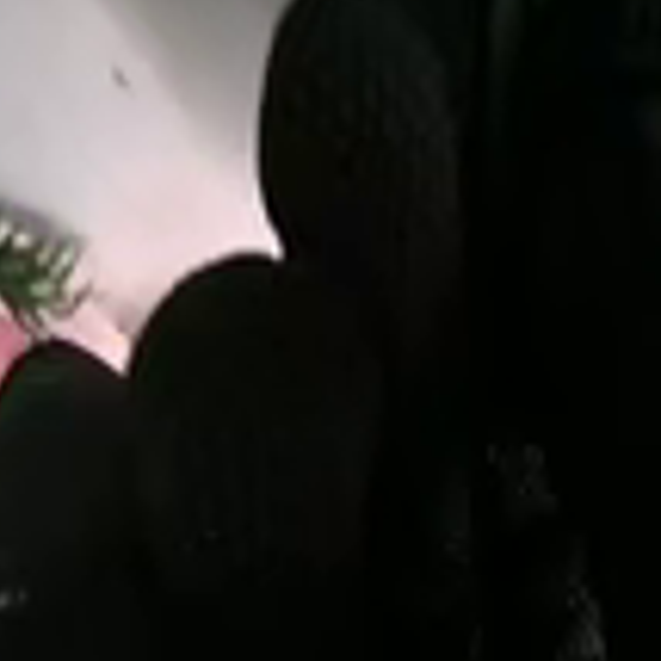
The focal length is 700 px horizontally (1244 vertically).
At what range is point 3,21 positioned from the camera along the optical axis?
0.392ft

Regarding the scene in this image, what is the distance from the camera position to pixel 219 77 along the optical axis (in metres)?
0.122

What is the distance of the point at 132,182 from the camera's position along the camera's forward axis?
0.509 feet

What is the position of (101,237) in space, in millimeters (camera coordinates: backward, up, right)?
(-179, 13, -57)

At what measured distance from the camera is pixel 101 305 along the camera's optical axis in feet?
0.710

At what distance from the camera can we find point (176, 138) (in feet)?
0.457

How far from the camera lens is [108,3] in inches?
4.42

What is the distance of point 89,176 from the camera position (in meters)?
0.156

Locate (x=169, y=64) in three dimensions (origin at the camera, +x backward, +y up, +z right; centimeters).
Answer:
(-12.2, 2.5, -2.7)

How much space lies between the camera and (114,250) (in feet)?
0.600

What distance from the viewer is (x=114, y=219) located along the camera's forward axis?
169mm

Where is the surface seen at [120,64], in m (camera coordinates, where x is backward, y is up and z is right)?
(-0.125, 0.025, -0.036)
